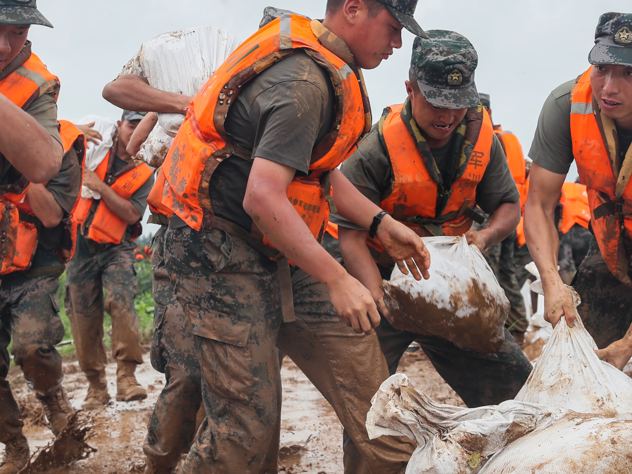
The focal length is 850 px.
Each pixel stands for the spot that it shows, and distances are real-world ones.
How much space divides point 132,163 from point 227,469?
430 cm

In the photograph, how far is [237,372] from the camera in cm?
278

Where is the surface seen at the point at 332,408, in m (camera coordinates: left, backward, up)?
(-0.11, -5.99, -1.21)

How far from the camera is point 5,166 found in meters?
3.12

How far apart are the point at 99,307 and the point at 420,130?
3791 mm

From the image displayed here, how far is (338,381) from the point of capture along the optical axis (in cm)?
305

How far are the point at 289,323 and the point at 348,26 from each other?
106cm

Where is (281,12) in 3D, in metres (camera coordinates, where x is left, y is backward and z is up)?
(0.12, -3.01, 0.81)

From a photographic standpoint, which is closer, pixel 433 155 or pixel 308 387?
pixel 433 155

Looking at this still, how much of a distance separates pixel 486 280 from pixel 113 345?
394 centimetres

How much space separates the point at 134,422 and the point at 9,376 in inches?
141

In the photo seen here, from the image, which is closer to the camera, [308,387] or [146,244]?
[308,387]

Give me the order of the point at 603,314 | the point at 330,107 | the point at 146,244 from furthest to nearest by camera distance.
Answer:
1. the point at 146,244
2. the point at 603,314
3. the point at 330,107

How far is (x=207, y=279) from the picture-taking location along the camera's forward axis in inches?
111

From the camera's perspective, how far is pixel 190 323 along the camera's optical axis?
112 inches

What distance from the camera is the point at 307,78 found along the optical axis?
2598 mm

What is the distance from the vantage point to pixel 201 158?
278cm

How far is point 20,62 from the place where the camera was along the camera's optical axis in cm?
311

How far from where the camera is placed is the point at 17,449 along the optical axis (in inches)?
184

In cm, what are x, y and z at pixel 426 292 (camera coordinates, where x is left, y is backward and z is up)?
(-45, -346, -22)

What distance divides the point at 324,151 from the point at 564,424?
3.78ft

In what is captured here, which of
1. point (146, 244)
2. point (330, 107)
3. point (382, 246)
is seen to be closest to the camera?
point (330, 107)

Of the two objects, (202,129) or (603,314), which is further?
(603,314)
